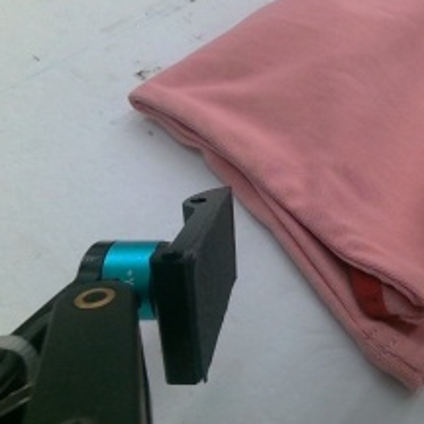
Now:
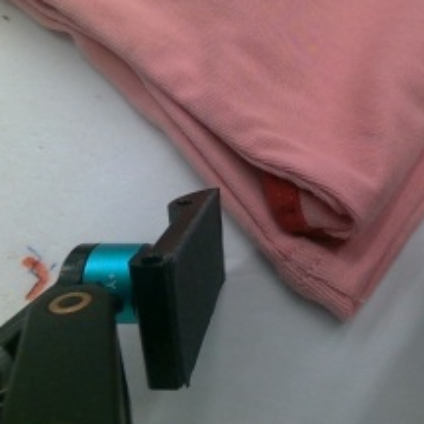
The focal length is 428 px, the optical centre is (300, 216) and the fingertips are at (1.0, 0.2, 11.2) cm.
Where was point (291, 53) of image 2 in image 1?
[372, 178]
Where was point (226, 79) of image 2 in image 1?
[325, 195]
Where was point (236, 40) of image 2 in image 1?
[332, 166]
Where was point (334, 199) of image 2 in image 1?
[412, 293]
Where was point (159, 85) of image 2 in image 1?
[273, 195]
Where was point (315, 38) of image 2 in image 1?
[389, 167]
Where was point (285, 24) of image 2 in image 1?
[368, 156]
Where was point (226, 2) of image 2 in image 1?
[325, 138]
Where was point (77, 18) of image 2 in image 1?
[212, 141]
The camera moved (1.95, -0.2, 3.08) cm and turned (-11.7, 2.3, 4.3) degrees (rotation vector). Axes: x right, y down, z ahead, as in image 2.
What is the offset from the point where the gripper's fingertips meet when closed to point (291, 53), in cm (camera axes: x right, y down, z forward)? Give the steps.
In image 1: (372, 178)
Lens distortion: small
With the camera's turn undone = (372, 178) rotated by (11.7, -2.3, -4.3) degrees = (350, 83)
Shift in x = 350 − 291 = 59 px
Pixels from centre = 350 − 300 = 50 px
Depth = (focal length × move right − pixels from centre × move ahead) / shift = (428 × 1.95 − 50 × 3.08) / 59 = (834.6 − 154) / 59 = 680.6 / 59 = 11.5 cm
Right of the camera = (x − centre x) × depth / focal length = (291 − 300) × 11.5 / 428 = -0.2 cm
Down from the camera = (y − centre y) × depth / focal length = (53 − 216) × 11.5 / 428 = -4.4 cm
From the fingertips = (right, down, depth) − fingertips = (-0.2, -4.4, 11.5) − (1.0, 0.2, 11.2) = (-1.2, -4.6, 0.3) cm
Between the fingers? no
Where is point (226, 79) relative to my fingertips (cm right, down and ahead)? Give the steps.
In image 1: (325, 195)
Lens distortion: small
With the camera's turn undone = (325, 195) rotated by (11.7, -2.3, -4.3) degrees = (303, 104)
Shift in x = 303 − 226 = 77 px
Pixels from centre = 303 − 300 = 3 px
Depth = (focal length × move right − pixels from centre × move ahead) / shift = (428 × 1.95 − 3 × 3.08) / 77 = (834.6 − 9.24) / 77 = 825.36 / 77 = 10.7 cm
Right of the camera = (x − centre x) × depth / focal length = (226 − 300) × 10.7 / 428 = -1.8 cm
Down from the camera = (y − centre y) × depth / focal length = (79 − 216) × 10.7 / 428 = -3.4 cm
From the fingertips = (right, down, depth) − fingertips = (-1.8, -3.4, 10.7) − (1.0, 0.2, 11.2) = (-2.8, -3.6, -0.5) cm
Between the fingers? no
